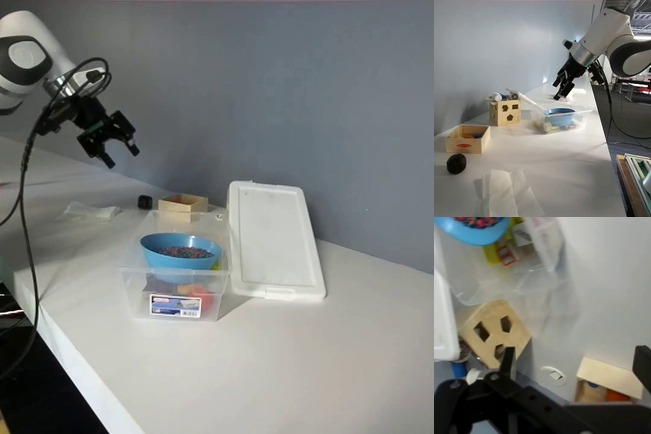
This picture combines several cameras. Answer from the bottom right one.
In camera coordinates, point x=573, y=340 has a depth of 19.8 in.
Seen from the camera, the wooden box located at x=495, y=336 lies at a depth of 18.4 in.
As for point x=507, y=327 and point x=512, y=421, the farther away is point x=507, y=327.
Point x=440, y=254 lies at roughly 14.3 in from the camera.
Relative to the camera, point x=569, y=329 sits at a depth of 19.1 in.
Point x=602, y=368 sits 19.7 in from the camera.
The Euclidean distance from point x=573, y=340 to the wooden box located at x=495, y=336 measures 6.8 in.
